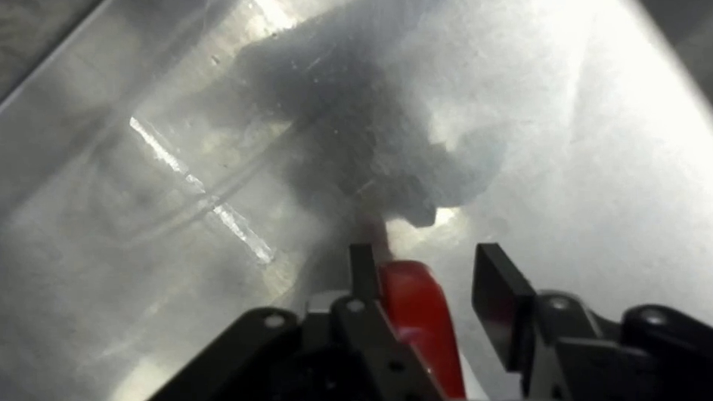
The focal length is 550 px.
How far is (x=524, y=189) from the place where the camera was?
0.698 ft

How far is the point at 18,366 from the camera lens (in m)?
0.220

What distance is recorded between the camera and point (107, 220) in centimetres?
20.7

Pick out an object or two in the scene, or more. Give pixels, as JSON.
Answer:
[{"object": "red handle", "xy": [422, 315]}]

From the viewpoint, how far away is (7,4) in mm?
142

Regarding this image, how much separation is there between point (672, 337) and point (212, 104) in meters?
0.156

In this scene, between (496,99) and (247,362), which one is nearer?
(247,362)

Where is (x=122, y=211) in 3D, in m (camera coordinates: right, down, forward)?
(-0.089, 0.004, 0.206)

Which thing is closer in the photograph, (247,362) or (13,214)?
(247,362)

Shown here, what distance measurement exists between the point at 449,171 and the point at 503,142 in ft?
0.073

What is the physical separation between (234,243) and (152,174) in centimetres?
4.0

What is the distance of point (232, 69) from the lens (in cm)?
19.6

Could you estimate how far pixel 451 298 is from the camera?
0.223 m

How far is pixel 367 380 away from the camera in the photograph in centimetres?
9.5

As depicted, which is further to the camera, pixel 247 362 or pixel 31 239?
pixel 31 239

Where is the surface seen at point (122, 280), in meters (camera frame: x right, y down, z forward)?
(-0.092, 0.032, 0.213)

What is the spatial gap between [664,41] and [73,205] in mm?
223

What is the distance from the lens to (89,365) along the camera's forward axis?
0.728 feet
